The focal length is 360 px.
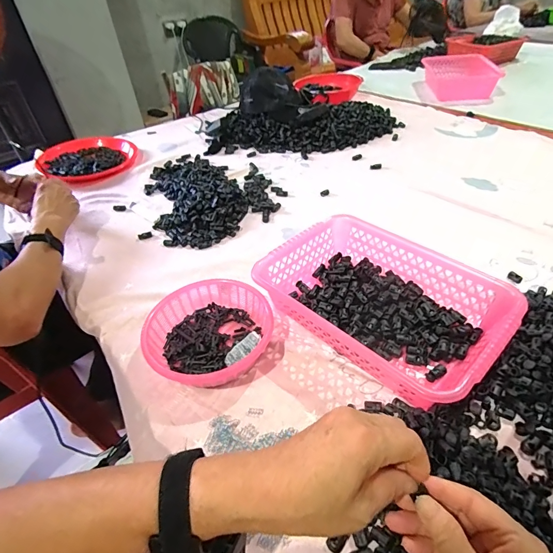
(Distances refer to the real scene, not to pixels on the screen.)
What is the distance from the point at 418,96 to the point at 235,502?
1428 mm

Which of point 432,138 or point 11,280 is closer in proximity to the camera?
point 11,280

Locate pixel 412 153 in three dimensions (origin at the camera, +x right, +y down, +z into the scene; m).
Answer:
(0.356, -0.324, 0.934)

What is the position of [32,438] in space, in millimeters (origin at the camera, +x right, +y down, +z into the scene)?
(-663, 441, 968)

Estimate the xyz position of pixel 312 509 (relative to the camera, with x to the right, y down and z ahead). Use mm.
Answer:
(23, 148, 226)

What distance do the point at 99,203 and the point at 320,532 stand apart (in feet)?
2.687

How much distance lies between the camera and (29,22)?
5.787ft

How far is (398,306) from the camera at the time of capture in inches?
19.72

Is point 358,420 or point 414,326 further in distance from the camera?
point 414,326

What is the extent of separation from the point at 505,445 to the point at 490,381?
75mm

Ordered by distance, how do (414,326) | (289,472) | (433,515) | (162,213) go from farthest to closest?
(162,213) > (414,326) > (433,515) > (289,472)

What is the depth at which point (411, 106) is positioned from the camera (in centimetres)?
116.3

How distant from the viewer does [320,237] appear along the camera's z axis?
0.587 metres

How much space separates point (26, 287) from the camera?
1.713 feet

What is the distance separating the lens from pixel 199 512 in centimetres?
23.1

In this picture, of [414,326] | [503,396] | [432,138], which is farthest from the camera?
[432,138]

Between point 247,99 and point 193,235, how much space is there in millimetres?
597

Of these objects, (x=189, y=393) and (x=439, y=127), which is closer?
(x=189, y=393)

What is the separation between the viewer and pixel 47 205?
656 millimetres

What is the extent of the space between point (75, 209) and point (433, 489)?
0.724m

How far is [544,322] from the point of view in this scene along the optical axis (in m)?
0.463

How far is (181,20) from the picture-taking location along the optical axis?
7.597 ft

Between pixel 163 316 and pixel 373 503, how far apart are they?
1.190 ft
